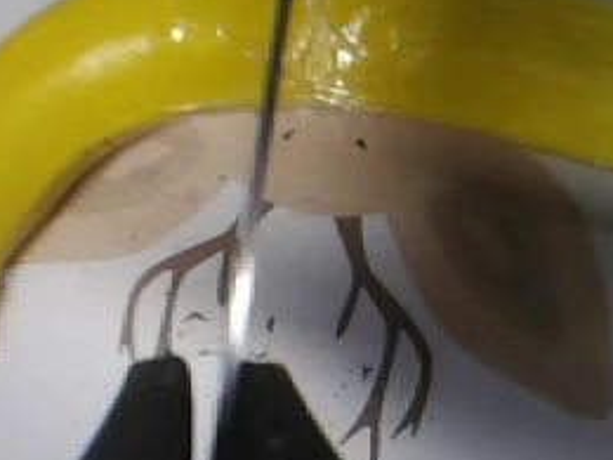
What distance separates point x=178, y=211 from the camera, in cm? Around 26 cm.
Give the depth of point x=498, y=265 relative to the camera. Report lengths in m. Around 0.25 m.
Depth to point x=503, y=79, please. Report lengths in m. Around 0.22 m.
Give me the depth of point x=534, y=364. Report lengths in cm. Around 25 cm.
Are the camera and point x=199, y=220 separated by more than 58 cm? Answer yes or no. No.
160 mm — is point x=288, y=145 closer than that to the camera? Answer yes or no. No.
